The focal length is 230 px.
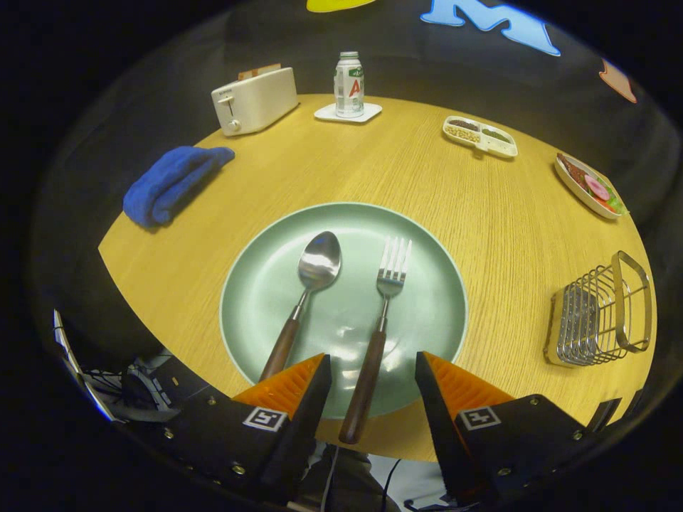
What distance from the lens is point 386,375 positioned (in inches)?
5.87

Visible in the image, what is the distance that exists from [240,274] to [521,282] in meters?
0.273

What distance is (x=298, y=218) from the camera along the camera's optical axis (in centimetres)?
22.9

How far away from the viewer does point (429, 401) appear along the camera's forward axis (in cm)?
9.2

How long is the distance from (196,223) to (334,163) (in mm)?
228

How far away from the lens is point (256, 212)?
0.280 metres

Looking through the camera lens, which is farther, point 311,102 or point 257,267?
point 311,102

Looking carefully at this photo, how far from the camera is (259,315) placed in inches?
7.49

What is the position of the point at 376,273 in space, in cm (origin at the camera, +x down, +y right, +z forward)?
(1.8, 3.1, 20.5)

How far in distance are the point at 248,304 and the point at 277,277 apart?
40 millimetres

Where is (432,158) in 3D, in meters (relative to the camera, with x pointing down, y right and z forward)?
(-0.183, 0.139, 0.322)

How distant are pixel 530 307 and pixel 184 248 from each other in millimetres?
413

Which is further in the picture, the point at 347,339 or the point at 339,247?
the point at 339,247

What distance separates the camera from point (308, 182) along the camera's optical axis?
0.304 m

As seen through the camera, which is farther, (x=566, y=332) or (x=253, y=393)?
(x=566, y=332)

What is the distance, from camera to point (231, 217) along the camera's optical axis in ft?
0.926

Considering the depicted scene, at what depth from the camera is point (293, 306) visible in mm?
194

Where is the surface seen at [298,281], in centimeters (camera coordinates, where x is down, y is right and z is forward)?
(2.6, -3.9, 20.8)

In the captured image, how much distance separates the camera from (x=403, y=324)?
0.174 metres

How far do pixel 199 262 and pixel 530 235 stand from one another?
1.327 ft

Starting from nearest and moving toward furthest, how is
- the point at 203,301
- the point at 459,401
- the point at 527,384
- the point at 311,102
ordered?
the point at 459,401, the point at 527,384, the point at 203,301, the point at 311,102

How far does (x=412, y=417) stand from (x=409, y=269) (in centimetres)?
14.7

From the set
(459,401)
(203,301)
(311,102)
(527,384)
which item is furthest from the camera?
(311,102)
